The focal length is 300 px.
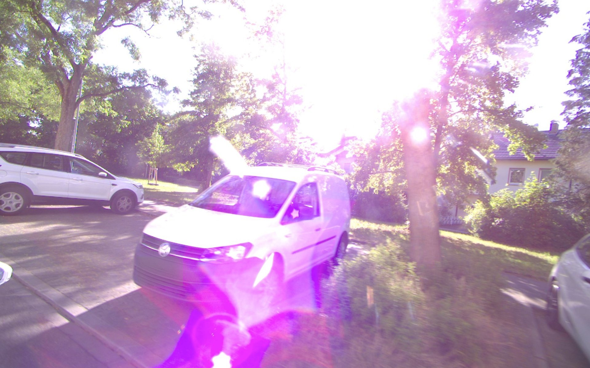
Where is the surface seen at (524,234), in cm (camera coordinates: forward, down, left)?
(1432, 193, -1075)

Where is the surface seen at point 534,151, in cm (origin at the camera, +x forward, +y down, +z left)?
(1181, -154, -928)

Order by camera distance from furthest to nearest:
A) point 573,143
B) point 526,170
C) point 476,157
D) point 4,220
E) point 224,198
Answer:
1. point 526,170
2. point 573,143
3. point 476,157
4. point 4,220
5. point 224,198

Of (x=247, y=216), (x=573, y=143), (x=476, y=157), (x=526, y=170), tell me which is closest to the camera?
(x=247, y=216)

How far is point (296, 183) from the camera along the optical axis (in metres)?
4.38

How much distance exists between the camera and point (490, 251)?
1097 cm

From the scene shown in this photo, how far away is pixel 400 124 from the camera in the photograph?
4.33 metres

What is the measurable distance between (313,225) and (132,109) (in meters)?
12.3

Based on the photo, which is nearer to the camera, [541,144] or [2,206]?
[2,206]

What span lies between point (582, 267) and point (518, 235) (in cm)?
1375

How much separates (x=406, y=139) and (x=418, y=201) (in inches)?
34.1

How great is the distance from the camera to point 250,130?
17.7 metres

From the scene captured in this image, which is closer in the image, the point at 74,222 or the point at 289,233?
the point at 289,233

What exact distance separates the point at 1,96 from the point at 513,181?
122 feet

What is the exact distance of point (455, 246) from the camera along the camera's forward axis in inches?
434

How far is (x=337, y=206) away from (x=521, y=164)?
90.0ft

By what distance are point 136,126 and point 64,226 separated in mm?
49965

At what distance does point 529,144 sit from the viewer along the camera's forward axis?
11.9m

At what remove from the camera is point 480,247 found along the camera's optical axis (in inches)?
450

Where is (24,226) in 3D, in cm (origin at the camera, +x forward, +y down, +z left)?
(655, 72, 588)

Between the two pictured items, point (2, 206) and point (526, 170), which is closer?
point (2, 206)

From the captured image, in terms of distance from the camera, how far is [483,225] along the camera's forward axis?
16.5m

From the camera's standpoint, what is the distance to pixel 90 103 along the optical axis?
486 inches
